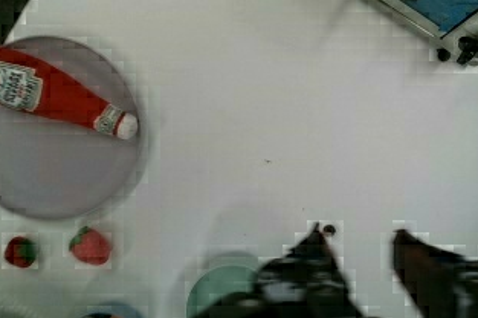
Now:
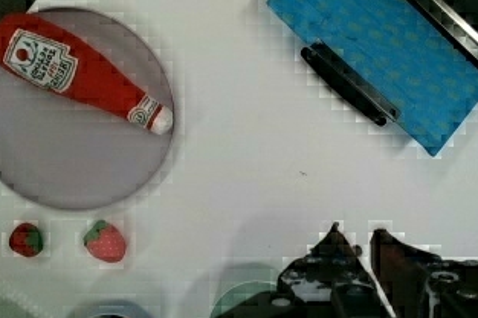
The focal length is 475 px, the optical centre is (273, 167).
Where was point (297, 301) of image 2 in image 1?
on the gripper
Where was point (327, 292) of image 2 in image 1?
on the gripper
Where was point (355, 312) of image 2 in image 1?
on the gripper
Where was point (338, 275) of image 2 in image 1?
on the gripper
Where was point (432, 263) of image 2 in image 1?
on the gripper
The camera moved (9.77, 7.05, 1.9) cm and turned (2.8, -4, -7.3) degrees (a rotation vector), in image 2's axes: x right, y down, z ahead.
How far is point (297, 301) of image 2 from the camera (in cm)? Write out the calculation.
Same point in image 1: it moves with the camera, so can't triangulate
Estimated depth ~ 10.9 cm
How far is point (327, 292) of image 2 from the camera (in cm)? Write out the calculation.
Same point in image 1: it moves with the camera, so can't triangulate
Estimated depth ~ 11.3 cm
